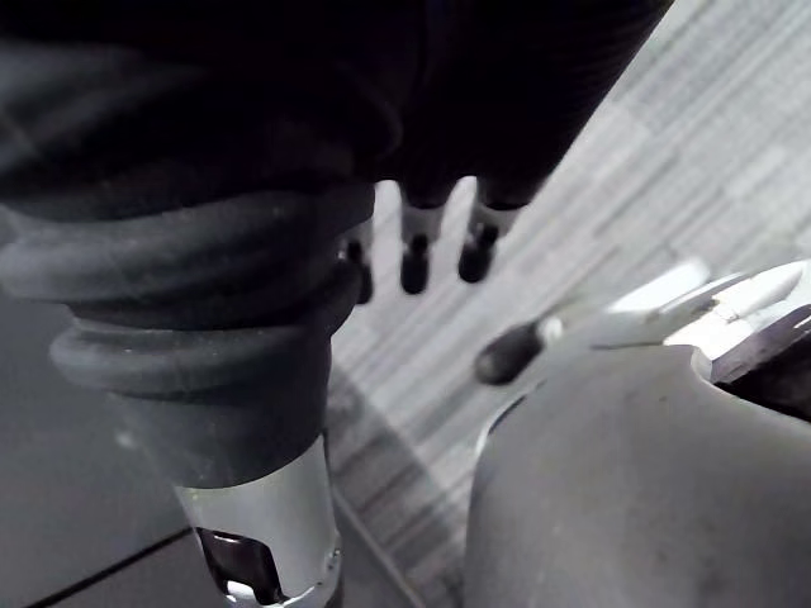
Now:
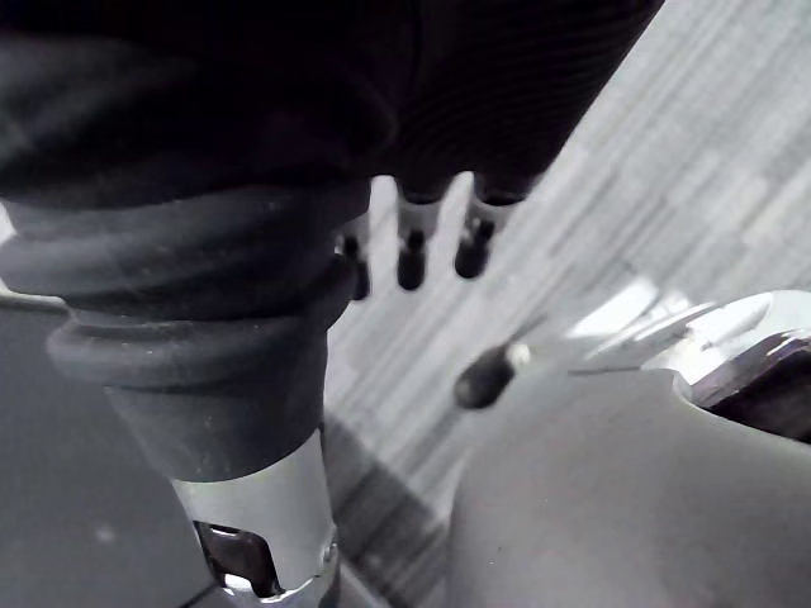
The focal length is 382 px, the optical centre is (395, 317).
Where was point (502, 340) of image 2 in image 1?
[534, 316]
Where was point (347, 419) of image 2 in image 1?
[361, 382]
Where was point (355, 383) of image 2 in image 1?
[374, 345]
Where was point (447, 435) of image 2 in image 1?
[463, 407]
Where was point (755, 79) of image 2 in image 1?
out of view
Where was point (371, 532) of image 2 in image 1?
[374, 494]
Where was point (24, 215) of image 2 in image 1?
on the gripper
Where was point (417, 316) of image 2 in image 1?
[446, 284]
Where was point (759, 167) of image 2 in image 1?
out of view
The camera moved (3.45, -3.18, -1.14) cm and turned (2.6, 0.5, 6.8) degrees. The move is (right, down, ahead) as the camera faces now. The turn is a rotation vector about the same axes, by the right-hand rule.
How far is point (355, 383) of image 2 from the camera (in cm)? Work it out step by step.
In image 1: (374, 345)
Lens distortion: small
With the camera's turn undone = (374, 345) rotated by (-2.6, -0.5, -6.8) degrees = (375, 365)
Shift in x = 375 - 355 = 20 px
Pixels from centre = 375 - 395 = -20 px
Depth = (focal length * move right - pixels from centre * move ahead) / shift = (382 * 3.45 - (-20) * (-1.14)) / 20 = (1317.9 - 22.8) / 20 = 1295.1 / 20 = 64.8 cm
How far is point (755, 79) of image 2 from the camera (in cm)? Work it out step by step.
In image 1: out of view, so can't triangulate
Depth by eye: about 46.8 cm
